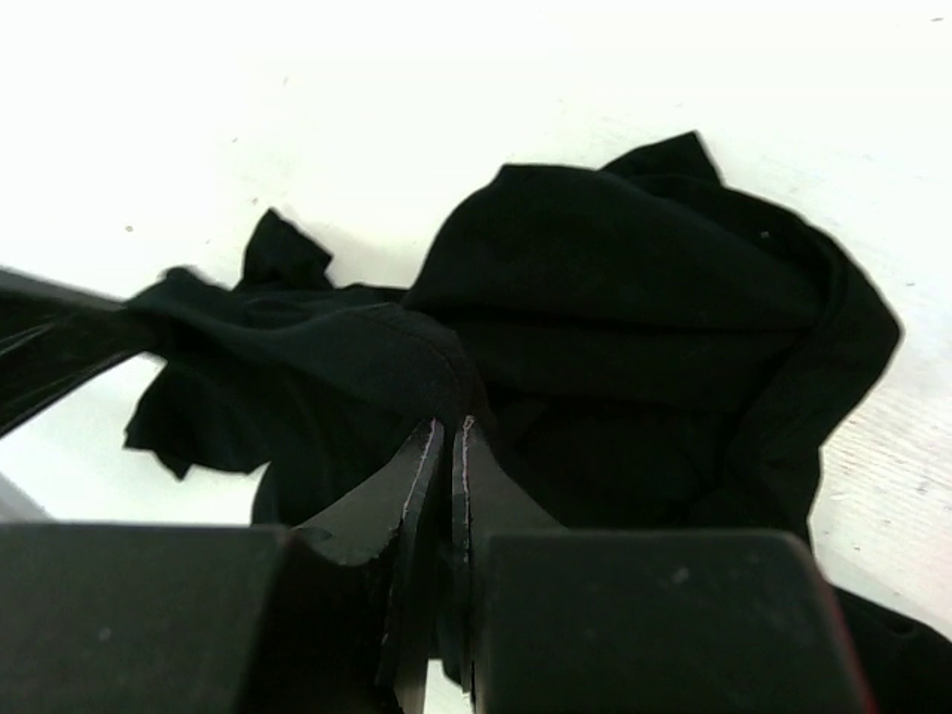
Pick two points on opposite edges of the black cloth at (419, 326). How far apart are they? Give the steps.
Actual span ≈ 29.0 cm
Opposite edges: (150, 318), (896, 342)
Span in pixels = √((896 - 150)² + (342 - 318)²) = 746 px
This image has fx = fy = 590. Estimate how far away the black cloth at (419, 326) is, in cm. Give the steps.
Depth = focal length · actual span / span in pixels = 590 · 29.0 / 746 = 22.9 cm
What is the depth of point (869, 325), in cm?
22.0
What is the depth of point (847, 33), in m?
0.280
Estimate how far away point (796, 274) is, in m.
0.228
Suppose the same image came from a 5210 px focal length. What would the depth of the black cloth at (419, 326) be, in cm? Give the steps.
Depth = focal length · actual span / span in pixels = 5210 · 29.0 / 746 = 202.5 cm
